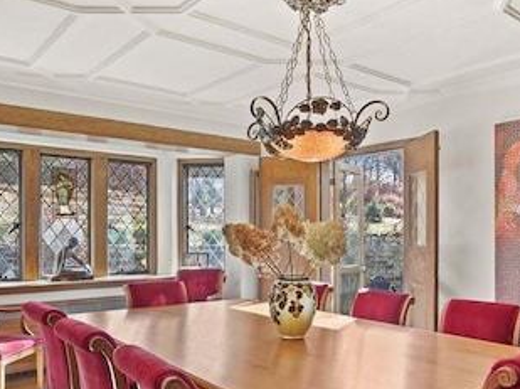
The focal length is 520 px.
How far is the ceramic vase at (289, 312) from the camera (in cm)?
248.4
